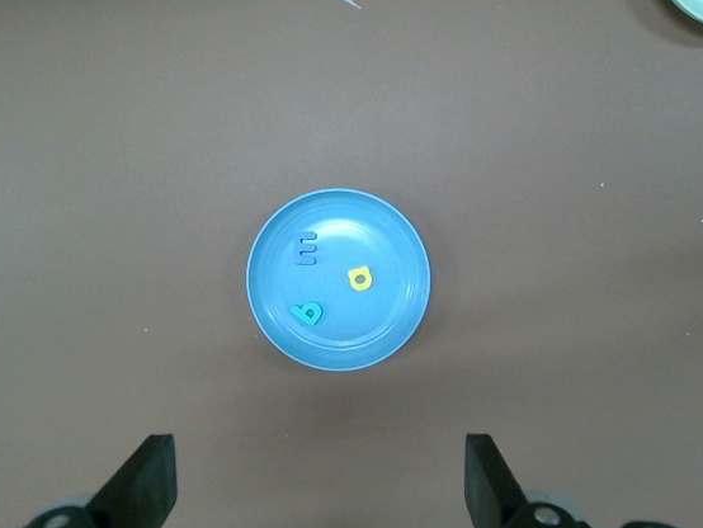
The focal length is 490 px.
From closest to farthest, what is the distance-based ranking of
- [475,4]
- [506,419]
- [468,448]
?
[468,448] → [475,4] → [506,419]

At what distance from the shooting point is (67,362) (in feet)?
1.87

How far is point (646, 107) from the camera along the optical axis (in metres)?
0.53

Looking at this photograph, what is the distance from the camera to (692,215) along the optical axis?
0.54m

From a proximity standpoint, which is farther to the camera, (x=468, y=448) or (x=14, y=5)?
(x=14, y=5)

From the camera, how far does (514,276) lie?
0.55 m

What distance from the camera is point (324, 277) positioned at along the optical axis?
54.9 cm

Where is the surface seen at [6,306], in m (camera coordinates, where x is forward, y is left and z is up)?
(0.563, 0.397, -0.049)

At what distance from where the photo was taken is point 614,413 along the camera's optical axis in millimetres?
566

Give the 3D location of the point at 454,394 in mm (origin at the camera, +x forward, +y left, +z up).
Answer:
(566, -119, -150)

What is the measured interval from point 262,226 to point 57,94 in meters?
0.27

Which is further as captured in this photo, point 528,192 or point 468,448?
point 528,192

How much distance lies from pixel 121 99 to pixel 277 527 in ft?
1.72

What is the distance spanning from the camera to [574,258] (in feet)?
1.80

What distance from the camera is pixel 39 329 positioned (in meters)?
0.56

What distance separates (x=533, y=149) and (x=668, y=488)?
0.43m

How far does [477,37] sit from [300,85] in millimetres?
200

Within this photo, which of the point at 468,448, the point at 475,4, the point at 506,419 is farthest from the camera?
the point at 506,419

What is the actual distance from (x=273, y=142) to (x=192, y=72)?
0.12 metres

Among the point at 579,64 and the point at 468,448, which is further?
the point at 579,64

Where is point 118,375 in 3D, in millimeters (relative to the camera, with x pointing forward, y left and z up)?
(569, 270, -129)

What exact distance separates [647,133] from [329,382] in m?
0.45

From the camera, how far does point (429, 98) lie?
1.758ft
